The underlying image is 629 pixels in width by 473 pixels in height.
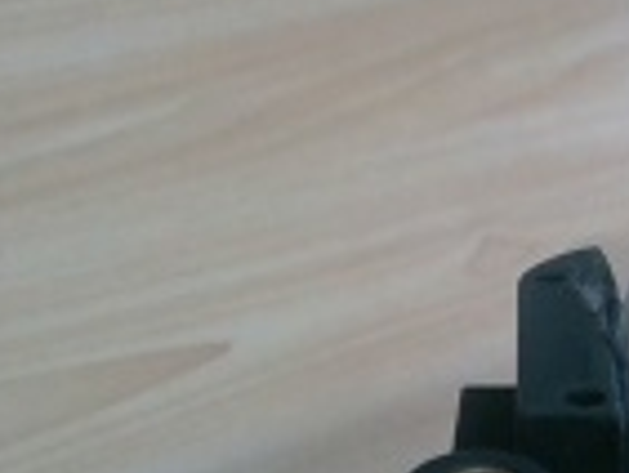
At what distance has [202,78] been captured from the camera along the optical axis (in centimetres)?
29.6

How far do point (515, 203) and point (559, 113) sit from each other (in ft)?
0.134

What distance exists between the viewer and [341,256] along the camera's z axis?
0.834 feet

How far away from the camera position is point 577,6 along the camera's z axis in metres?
0.320

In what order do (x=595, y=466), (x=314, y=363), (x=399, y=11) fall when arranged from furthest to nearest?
(x=399, y=11) → (x=314, y=363) → (x=595, y=466)

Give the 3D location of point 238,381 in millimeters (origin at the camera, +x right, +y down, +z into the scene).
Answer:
(-16, 34, 231)

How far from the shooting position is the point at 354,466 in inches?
8.52

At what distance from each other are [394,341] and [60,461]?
3.07 inches

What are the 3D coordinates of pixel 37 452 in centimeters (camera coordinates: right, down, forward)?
(-5.7, 4.7, 22.2)

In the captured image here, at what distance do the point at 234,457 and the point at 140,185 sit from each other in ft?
0.277

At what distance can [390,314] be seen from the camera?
9.54 inches

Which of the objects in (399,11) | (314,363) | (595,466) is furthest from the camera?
(399,11)

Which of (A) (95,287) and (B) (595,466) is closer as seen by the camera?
(B) (595,466)

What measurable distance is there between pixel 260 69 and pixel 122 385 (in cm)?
11.0

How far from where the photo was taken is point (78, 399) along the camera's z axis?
230 mm

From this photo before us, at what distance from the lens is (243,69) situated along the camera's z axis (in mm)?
299

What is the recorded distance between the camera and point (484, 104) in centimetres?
28.9

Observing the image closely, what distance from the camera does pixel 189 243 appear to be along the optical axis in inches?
10.16

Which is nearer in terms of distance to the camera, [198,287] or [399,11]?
[198,287]

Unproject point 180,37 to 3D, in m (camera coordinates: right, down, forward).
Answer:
(-0.037, -0.058, 0.307)

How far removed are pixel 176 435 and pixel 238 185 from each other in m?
0.075

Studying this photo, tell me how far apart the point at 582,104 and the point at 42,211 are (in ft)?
0.503

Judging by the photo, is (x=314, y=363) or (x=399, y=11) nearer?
(x=314, y=363)
